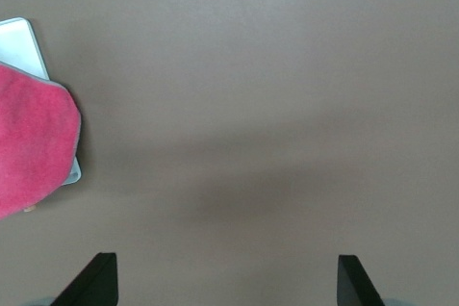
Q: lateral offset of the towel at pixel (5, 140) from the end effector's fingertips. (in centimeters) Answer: 28.9 cm left
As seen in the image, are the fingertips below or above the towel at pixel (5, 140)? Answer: below
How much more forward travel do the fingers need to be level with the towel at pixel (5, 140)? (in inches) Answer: 11.1 in
